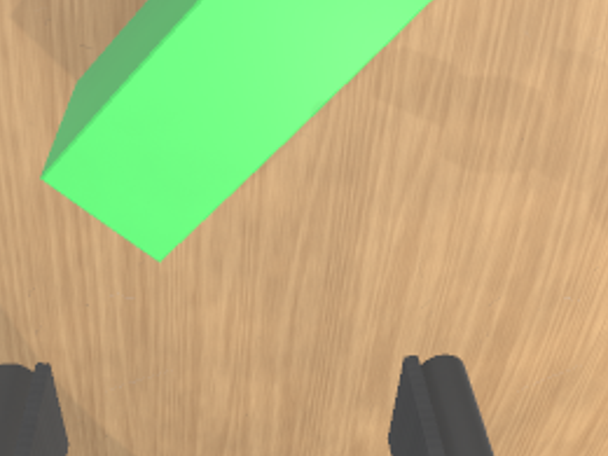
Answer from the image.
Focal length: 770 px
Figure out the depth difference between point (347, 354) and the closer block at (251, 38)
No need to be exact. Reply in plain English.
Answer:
Point (347, 354) sits 212 mm further back.
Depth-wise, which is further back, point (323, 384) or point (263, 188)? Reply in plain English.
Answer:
The more distant is point (323, 384).
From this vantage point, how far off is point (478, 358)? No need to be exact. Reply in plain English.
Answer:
Point (478, 358) sits about 476 mm away.
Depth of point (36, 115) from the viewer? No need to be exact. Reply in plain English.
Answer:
About 352 mm from the camera.
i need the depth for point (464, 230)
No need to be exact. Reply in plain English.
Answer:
418 mm from the camera.
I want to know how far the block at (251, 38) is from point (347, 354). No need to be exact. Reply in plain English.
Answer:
It's about 258 mm.
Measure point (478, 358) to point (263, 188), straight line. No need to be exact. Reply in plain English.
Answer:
Somewhere around 190 mm.
